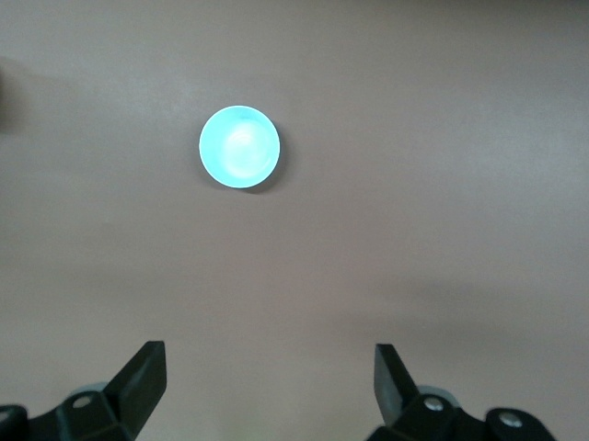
**Give the end-effector-frame move to the blue bowl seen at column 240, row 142, all three parts. Tell me briefly.**
Looks like 2.9 inches left, 5.4 inches up and 16.3 inches forward.

